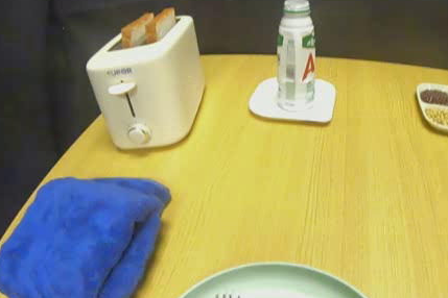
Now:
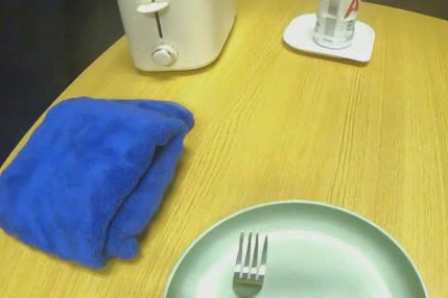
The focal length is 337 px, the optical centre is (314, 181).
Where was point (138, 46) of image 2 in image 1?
[114, 125]
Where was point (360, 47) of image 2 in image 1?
[321, 107]
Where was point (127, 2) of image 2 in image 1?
[99, 83]
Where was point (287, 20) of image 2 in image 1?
[252, 87]
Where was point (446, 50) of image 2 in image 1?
[406, 97]
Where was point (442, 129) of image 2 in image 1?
[404, 177]
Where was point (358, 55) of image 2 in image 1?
[320, 116]
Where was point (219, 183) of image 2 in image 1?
[197, 250]
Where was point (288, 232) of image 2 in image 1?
[259, 291]
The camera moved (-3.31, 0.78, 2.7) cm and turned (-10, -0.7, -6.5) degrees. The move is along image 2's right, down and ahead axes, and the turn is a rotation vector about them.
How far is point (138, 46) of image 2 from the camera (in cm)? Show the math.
Match in image 1: (114, 125)
Lens distortion: too large to triangulate
Depth ≈ 34.3 cm
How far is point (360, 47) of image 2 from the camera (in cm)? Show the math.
Match in image 1: (321, 107)
Lens distortion: too large to triangulate
Depth ≈ 47.1 cm
